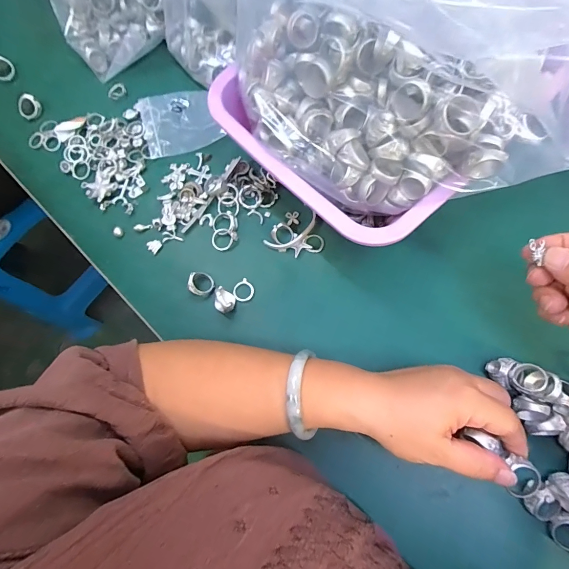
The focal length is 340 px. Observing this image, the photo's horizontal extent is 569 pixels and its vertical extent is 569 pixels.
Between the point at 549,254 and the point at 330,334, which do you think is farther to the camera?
the point at 330,334

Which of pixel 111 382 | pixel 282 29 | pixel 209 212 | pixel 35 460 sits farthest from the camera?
pixel 209 212

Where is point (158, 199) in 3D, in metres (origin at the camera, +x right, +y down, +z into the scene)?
(-0.135, -0.090, 0.371)

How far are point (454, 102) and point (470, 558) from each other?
34.3 cm

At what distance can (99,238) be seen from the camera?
0.37 m

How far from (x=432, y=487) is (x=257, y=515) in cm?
17.2

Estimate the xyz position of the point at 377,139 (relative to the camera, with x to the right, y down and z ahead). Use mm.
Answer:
(70, -108, 261)

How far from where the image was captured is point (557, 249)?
0.745ft

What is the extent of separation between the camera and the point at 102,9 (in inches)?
16.55

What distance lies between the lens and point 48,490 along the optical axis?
6.17 inches

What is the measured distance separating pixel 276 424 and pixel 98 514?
12.7 cm

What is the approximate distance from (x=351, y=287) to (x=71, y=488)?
10.03 inches

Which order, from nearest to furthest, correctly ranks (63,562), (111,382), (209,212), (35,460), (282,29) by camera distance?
(63,562) → (35,460) → (111,382) → (282,29) → (209,212)

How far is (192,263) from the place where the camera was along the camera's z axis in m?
0.35

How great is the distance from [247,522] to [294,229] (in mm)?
258

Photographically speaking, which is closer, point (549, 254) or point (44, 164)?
point (549, 254)

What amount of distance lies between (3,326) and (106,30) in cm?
98.5

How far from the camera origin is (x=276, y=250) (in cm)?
35.0

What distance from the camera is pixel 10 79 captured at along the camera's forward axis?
444mm

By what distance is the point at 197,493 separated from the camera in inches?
7.34

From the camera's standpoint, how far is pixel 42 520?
0.489 feet

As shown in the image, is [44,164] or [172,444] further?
[44,164]

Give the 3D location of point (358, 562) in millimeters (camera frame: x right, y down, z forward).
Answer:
(42, 157, 189)
